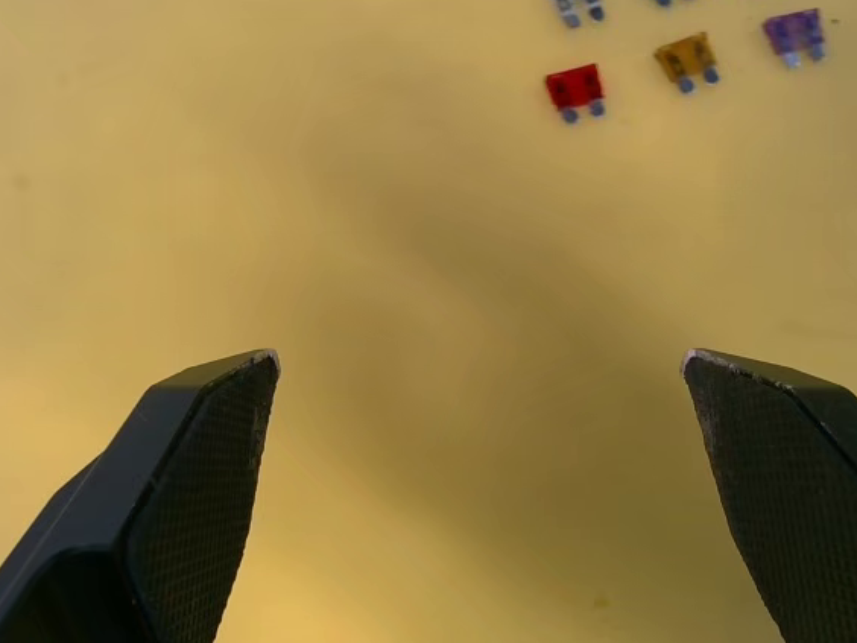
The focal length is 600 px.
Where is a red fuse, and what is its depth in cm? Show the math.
Pixel: (573, 88)
Endpoints: (551, 100), (601, 88)
Span in the image = √((601 − 551)² + (100 − 88)²) = 51 px
Physical span ≈ 1.8 cm
Depth = focal length × physical span ÷ span in the image = 600 × 1.8 ÷ 51 = 21.2 cm
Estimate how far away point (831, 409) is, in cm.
7.1
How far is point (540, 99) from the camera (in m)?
0.207
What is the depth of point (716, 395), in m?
0.094
